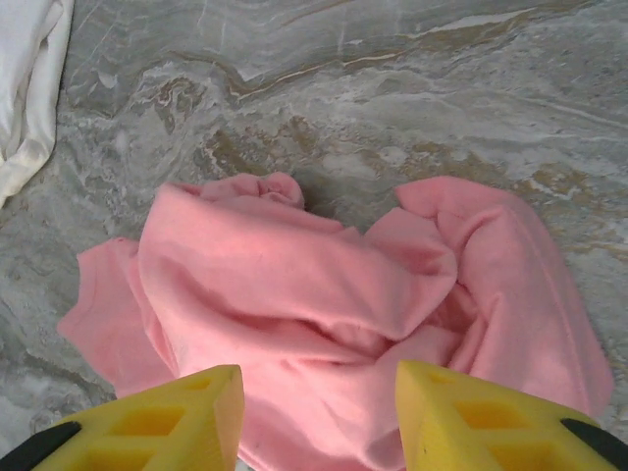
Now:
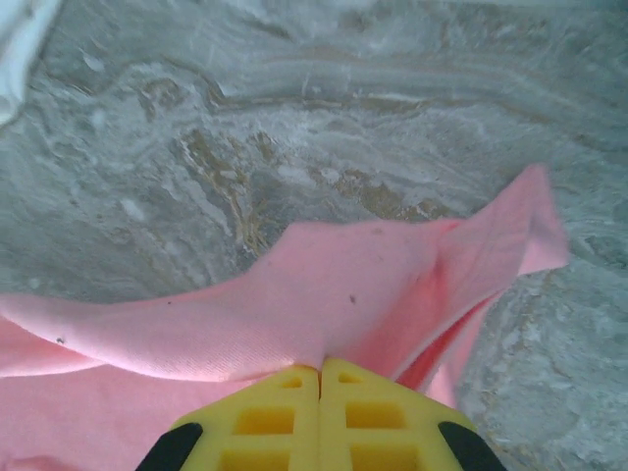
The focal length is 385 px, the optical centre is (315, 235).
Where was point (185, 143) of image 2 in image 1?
[211, 151]
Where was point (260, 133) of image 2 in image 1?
[294, 119]
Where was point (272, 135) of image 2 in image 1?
[308, 118]
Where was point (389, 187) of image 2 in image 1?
[481, 159]
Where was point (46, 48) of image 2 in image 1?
[64, 77]
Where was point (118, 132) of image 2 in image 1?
[141, 153]
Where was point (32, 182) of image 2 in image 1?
[73, 224]
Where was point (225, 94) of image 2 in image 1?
[245, 79]
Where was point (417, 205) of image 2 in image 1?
[531, 177]
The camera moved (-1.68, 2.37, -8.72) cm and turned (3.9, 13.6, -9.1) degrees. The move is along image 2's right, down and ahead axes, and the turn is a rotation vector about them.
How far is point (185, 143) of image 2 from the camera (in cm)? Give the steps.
In image 1: (211, 151)
Lens distortion: small
Corrected for the turn = (211, 151) rotated by (-3.9, -13.6, 9.1) degrees = (121, 147)
Disparity in x = 121 - 185 = -64 px
Pixels from centre = 121 - 315 = -194 px
Depth = (focal length * move right - pixels from centre * move ahead) / disparity = (385 * (-1.68) - (-194) * (-8.72)) / (-64) = (-646.8 - 1691.68) / (-64) = -2338.48 / (-64) = 36.5 cm
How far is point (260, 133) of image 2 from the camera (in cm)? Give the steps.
In image 1: (294, 119)
Lens distortion: small
Corrected for the turn = (294, 119) rotated by (-3.9, -13.6, 9.1) degrees = (218, 134)
Disparity in x = 218 - 260 = -42 px
Pixels from centre = 218 - 315 = -97 px
Depth = (focal length * move right - pixels from centre * move ahead) / disparity = (385 * (-1.68) - (-97) * (-8.72)) / (-42) = (-646.8 - 845.84) / (-42) = -1492.64 / (-42) = 35.5 cm
